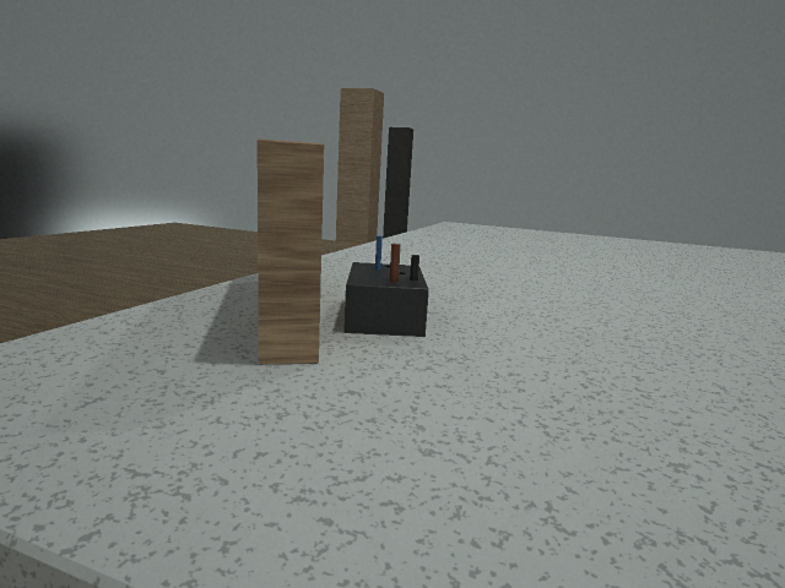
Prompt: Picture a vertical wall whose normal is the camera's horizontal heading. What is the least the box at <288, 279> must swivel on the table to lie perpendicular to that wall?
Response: Roughly 12 deg

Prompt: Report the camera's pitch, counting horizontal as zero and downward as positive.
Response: Roughly 14 deg

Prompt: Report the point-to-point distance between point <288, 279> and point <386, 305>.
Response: Roughly 8.1cm

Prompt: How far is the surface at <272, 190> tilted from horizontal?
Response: Roughly 90 deg

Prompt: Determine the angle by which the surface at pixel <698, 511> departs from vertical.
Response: Roughly 90 deg

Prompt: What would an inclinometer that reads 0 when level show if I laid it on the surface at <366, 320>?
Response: Roughly 90 deg

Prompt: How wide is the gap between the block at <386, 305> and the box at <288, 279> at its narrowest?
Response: Roughly 1.9cm

